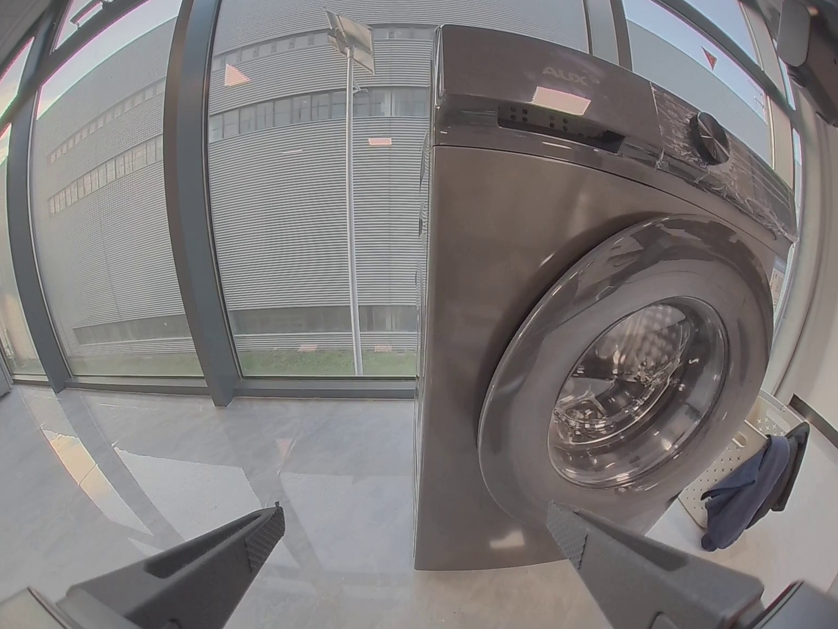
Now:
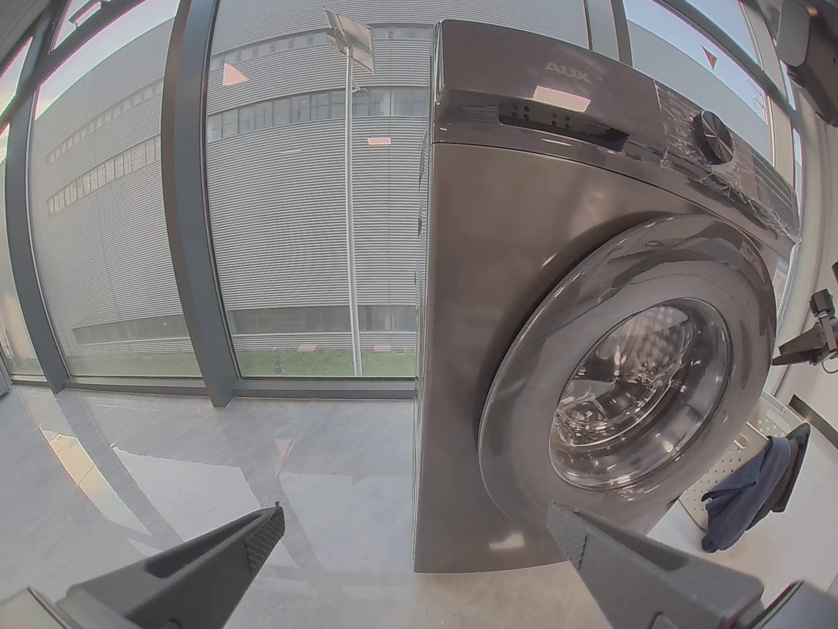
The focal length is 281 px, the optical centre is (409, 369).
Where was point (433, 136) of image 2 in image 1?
[434, 139]
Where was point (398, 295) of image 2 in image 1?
[399, 295]
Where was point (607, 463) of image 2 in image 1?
[606, 461]
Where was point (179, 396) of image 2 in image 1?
[180, 396]
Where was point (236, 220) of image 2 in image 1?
[238, 221]
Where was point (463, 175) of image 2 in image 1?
[463, 177]
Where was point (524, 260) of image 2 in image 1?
[523, 260]
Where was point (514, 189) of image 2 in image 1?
[513, 190]
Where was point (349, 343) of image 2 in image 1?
[350, 343]
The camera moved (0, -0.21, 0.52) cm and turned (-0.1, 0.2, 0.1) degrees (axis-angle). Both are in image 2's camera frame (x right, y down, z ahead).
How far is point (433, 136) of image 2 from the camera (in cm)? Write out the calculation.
In image 1: (434, 139)
Lens distortion: too large to triangulate
Depth by eye ≈ 18.5 cm
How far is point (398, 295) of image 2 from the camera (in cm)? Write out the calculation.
In image 1: (399, 295)
Lens distortion: small
Without the rotation = (399, 295) rotated by (0.1, -0.2, -0.1) degrees = (398, 294)
Disparity in y = 294 - 295 = -1 px, too small to triangulate
Depth by eye ≈ 100.9 cm
